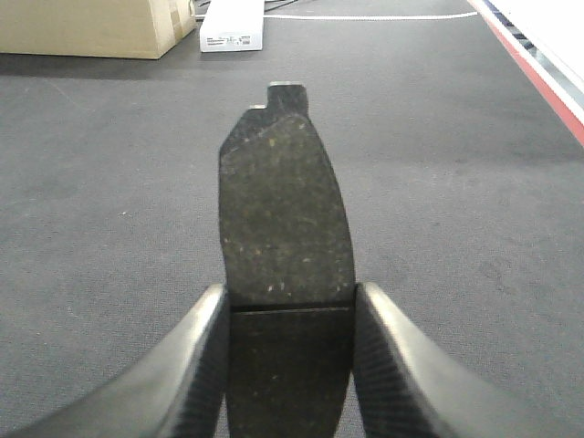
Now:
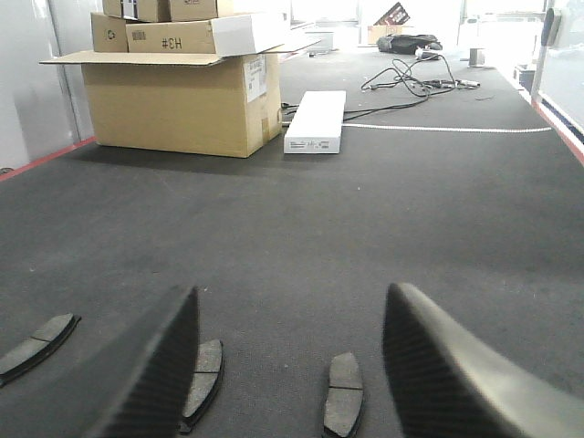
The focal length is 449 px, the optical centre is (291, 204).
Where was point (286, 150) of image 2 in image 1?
[202, 48]
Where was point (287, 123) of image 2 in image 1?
[202, 16]
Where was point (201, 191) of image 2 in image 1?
[108, 101]
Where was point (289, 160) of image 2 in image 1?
[207, 59]
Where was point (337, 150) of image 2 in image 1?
[259, 45]
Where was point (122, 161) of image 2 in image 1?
[9, 71]
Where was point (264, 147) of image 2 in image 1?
[177, 45]
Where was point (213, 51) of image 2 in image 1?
out of view
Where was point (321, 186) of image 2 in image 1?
[245, 88]
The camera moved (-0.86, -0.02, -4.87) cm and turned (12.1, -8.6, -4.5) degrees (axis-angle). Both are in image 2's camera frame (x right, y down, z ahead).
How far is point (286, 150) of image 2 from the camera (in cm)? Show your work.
In image 1: (202, 48)
Lens distortion: small
Corrected for the turn = (202, 48) rotated by (-12.1, 8.6, 4.5) degrees = (281, 147)
Disparity in x = 281 - 286 = -5 px, too small to triangulate
Estimated depth ≈ 113.8 cm
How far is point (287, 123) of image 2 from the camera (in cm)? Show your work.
In image 1: (202, 16)
Lens distortion: small
Corrected for the turn = (202, 16) rotated by (-12.1, 8.6, 4.5) degrees = (284, 119)
Disparity in y = 119 - 123 = -4 px, too small to triangulate
Estimated depth ≈ 137.9 cm
